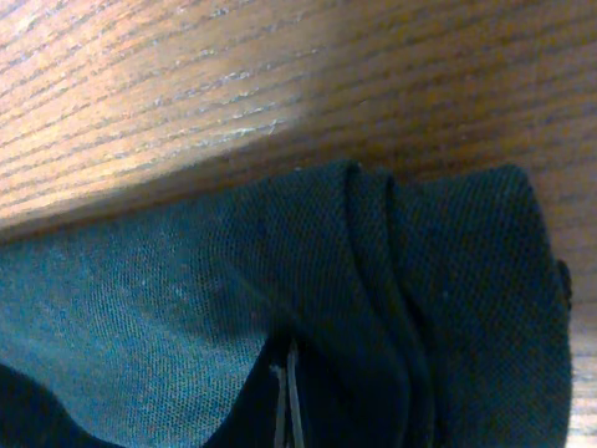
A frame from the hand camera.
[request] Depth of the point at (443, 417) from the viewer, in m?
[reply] It's 0.087 meters away.
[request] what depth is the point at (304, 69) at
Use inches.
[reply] Its depth is about 3.0 inches.
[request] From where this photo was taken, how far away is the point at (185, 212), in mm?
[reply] About 91 millimeters.
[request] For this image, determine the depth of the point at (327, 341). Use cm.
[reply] Roughly 8.6 centimeters.
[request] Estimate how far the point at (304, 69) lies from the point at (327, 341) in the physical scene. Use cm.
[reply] About 5.5 centimeters apart.
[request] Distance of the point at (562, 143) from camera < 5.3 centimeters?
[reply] No.
